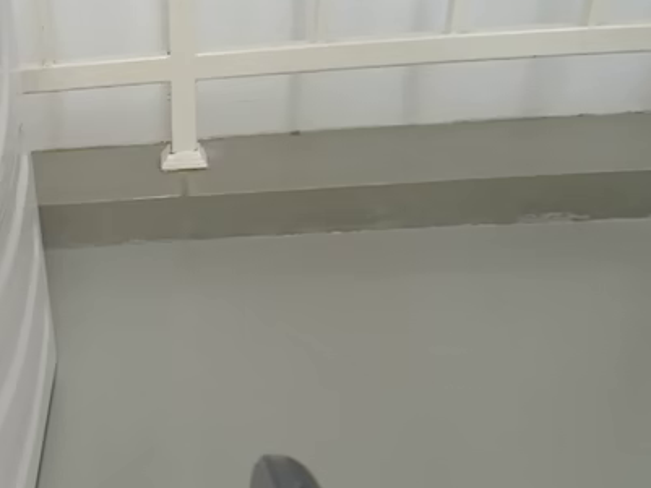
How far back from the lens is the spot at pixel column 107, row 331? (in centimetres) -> Depth: 92.0cm.
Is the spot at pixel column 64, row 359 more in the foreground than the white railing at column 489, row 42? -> yes
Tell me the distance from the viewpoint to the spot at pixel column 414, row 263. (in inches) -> It's about 44.8in away.
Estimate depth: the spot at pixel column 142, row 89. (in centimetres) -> It's about 119.1cm away.
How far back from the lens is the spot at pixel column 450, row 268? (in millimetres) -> 1128mm, roughly.
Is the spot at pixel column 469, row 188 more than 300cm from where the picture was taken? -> no
